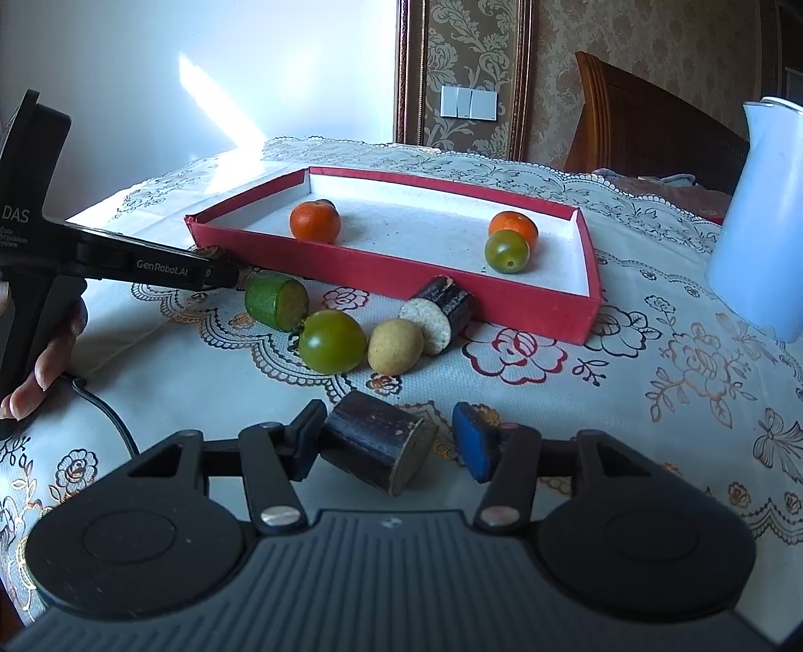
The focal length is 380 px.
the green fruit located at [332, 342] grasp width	3.4 cm.
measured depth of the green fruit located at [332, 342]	17.9 cm.
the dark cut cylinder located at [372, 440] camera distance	11.4 cm.
